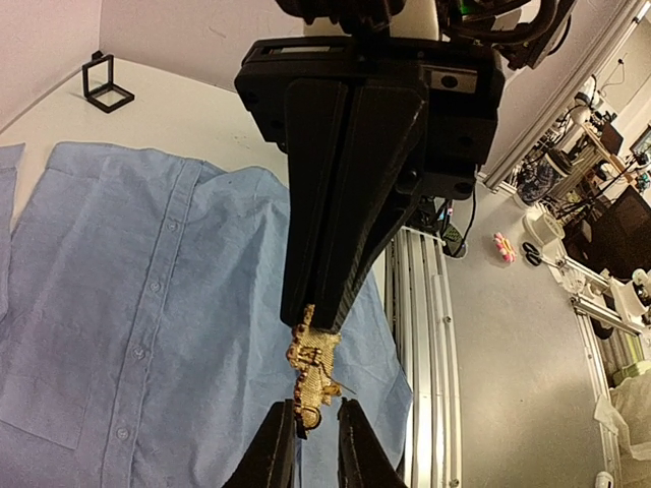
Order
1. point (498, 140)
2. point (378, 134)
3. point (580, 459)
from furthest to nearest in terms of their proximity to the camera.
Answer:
point (498, 140)
point (580, 459)
point (378, 134)

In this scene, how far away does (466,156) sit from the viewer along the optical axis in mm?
132

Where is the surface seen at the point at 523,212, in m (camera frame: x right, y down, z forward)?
(0.564, -0.068, 0.824)

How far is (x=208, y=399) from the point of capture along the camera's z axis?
0.305 metres

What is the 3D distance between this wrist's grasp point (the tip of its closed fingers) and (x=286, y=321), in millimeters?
30

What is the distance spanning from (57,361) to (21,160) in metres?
0.337

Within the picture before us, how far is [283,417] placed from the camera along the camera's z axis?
0.081 meters

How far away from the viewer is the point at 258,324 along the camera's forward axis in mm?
389

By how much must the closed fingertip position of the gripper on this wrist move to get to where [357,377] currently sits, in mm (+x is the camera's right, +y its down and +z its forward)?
(50, 114, 297)

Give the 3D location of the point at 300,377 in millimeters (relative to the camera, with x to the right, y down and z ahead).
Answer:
(-4, 40, 94)

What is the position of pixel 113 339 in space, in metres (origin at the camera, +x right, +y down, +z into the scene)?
(-0.218, 0.109, 0.319)

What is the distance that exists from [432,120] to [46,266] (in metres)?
0.428

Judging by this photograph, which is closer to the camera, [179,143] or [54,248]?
[54,248]

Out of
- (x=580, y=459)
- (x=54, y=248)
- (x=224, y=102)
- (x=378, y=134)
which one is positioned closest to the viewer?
(x=378, y=134)

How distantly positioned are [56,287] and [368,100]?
1.307ft

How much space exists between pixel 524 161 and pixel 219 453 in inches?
36.82

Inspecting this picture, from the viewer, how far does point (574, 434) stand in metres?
0.429

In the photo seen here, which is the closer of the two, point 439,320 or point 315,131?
point 315,131

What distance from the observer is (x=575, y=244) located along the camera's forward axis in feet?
5.143

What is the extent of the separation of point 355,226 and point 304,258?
0.057ft

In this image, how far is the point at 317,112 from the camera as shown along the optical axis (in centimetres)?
10.4

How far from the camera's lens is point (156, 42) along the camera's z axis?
0.643 metres

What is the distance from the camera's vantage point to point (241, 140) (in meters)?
0.597

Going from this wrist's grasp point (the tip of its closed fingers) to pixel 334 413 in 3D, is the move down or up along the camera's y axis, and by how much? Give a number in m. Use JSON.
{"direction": "down", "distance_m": 0.141}

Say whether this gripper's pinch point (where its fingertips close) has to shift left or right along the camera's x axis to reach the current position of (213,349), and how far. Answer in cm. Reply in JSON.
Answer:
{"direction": "left", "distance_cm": 11.1}

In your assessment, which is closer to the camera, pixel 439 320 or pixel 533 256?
pixel 439 320

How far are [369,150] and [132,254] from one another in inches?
14.94
